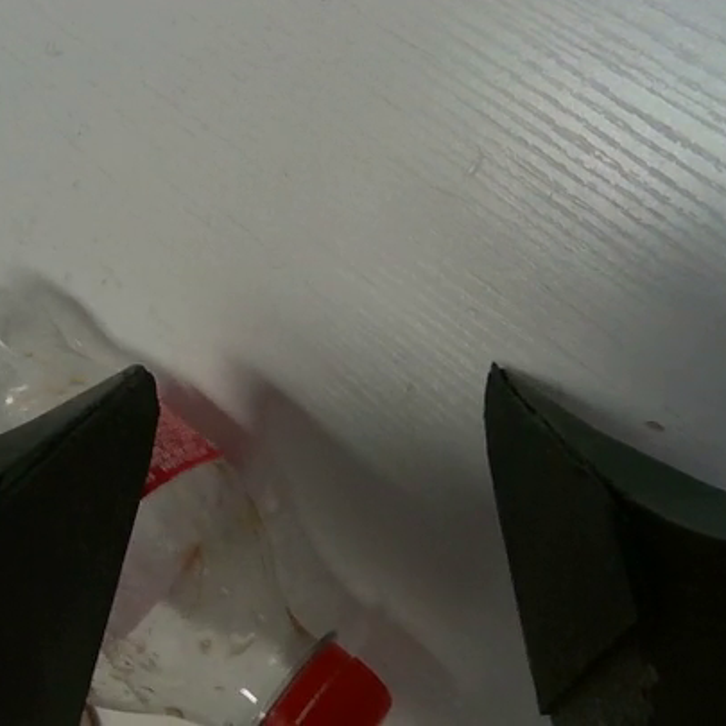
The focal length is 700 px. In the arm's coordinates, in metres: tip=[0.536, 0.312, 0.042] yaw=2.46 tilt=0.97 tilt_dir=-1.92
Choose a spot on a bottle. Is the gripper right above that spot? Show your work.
Bottle: at (203, 529)
Where the gripper would land: (359, 376)
Gap right in the image ≈ -0.034 m
Gap up in the image ≈ -0.037 m
Image right, in the arm's axes = (cos(yaw), sin(yaw)) = (cos(2.46), sin(2.46)) = (-0.777, 0.630)
Image up, in the arm's axes = (-sin(yaw), cos(yaw)) = (-0.630, -0.777)
Move = gap right × image right + gap up × image up = -0.034 × (-0.777, 0.630) + (-0.037) × (-0.630, -0.777) = (0.050, 0.007) m
New position = tip + move = (0.536, 0.312) + (0.050, 0.007) = (0.586, 0.319) m
Length of the move = √(0.050² + 0.007²) = 0.050 m
Lined up (within 0.02 m)? 0.050 ≥ 0.02, so no
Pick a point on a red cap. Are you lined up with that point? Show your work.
Red cap: at (336, 691)
Where the gripper would land: (359, 376)
Gap right in the image ≈ -0.001 m
Gap up in the image ≈ -0.070 m
Image right, in the arm's axes = (cos(yaw), sin(yaw)) = (cos(2.46), sin(2.46)) = (-0.777, 0.630)
Image up, in the arm's axes = (-sin(yaw), cos(yaw)) = (-0.630, -0.777)
Move = gap right × image right + gap up × image up = -0.001 × (-0.777, 0.630) + (-0.070) × (-0.630, -0.777) = (0.045, 0.054) m
New position = tip + move = (0.536, 0.312) + (0.045, 0.054) = (0.581, 0.366) m
Length of the move = √(0.045² + 0.054²) = 0.070 m
Lined up (within 0.02 m)? 0.070 ≥ 0.02, so no
